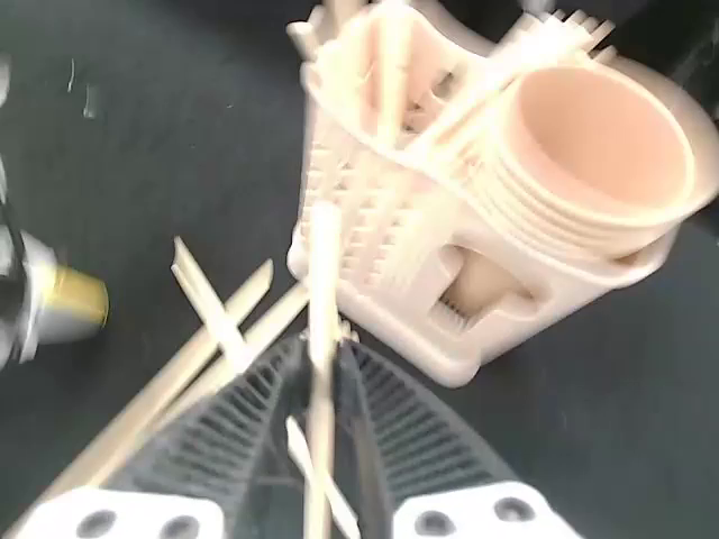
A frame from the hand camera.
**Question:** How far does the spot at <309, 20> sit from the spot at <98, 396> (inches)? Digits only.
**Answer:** 11.6

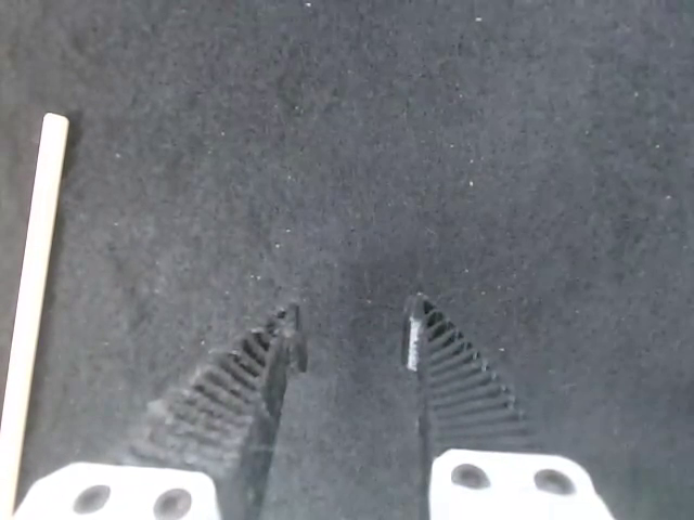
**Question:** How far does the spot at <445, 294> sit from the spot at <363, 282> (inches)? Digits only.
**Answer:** 0.9

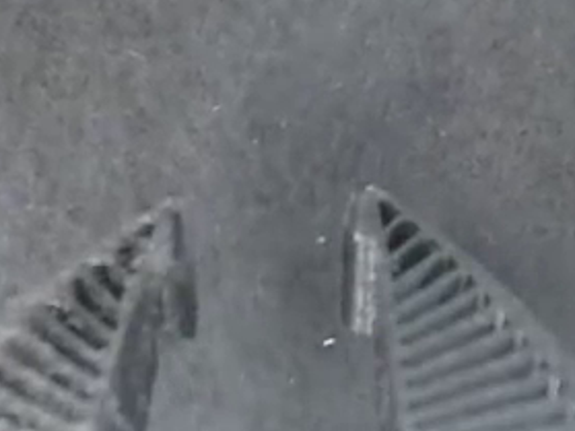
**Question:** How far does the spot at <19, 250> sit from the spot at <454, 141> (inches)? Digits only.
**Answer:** 2.6

